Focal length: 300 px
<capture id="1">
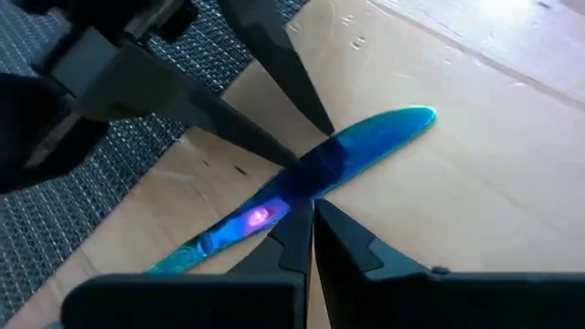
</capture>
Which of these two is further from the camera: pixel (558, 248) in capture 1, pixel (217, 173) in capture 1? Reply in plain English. Pixel (217, 173) in capture 1, it's more distant.
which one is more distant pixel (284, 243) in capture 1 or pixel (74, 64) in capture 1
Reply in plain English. The more distant is pixel (74, 64) in capture 1.
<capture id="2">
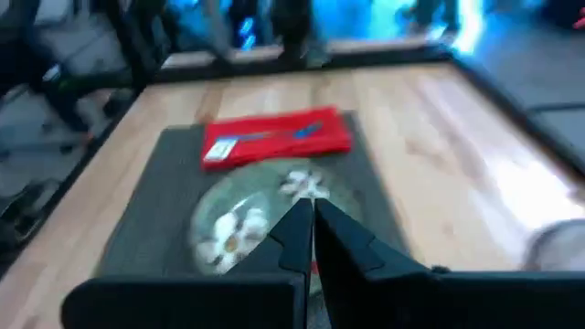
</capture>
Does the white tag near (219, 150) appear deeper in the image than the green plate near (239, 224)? yes
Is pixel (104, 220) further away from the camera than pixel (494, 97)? no
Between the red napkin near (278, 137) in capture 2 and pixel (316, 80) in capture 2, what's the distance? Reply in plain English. 25.4cm
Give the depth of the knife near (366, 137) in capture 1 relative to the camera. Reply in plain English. It's about 13.5cm away.
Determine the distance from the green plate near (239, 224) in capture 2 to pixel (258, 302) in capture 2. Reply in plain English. approx 35.5cm
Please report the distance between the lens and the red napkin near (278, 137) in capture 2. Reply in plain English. It's 50.4cm away.
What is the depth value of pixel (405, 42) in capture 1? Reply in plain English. Maybe 14.4cm.
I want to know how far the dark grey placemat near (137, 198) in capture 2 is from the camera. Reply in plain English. Approximately 43.9cm.
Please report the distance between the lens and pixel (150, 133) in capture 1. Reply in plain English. I'd say 17.3cm.
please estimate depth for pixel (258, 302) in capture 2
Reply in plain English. Looks like 3.4cm.
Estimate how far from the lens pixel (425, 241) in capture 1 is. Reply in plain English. Depth: 12.2cm.
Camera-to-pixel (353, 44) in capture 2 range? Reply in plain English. The camera is 82.0cm from pixel (353, 44) in capture 2.
